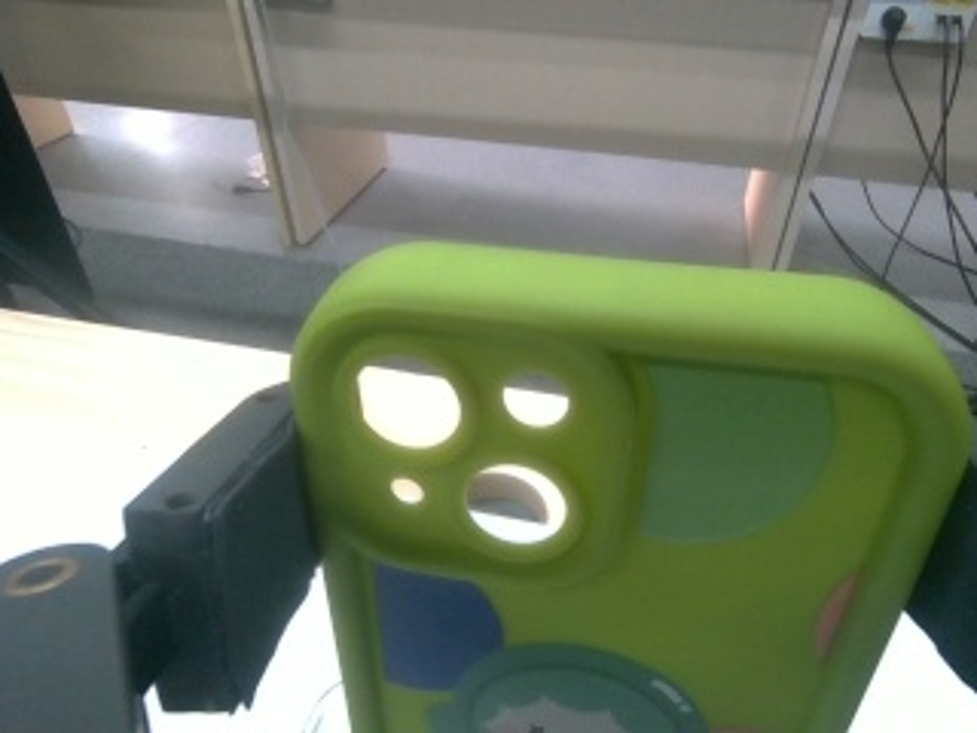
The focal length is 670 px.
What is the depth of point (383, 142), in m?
2.093
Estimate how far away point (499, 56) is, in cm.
136.0
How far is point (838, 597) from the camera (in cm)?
8.1
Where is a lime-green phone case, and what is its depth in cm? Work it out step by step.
Location: (642, 505)
Edges: (312, 488), (954, 488)
Size in pixels = 954 - 312 = 642 px
True size ≈ 7.6 cm
Depth = focal length × true size / size in pixels = 670 × 7.6 / 642 = 7.9 cm
